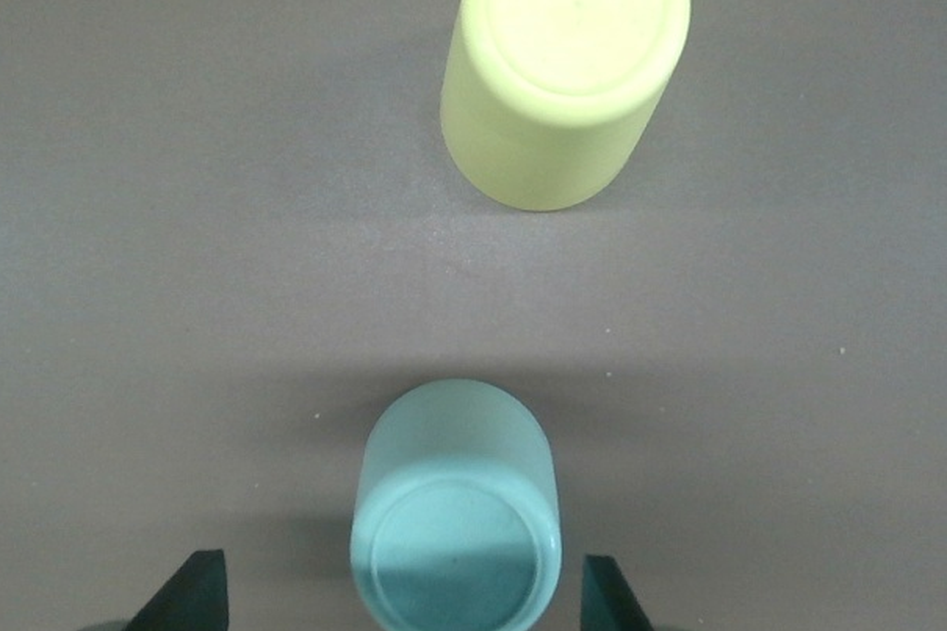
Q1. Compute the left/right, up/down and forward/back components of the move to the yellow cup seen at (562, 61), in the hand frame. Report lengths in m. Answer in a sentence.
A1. Travel 0.038 m to the right, 0.131 m up and 0.002 m back.

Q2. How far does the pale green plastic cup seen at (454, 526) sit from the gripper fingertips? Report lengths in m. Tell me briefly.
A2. approx 0.020 m

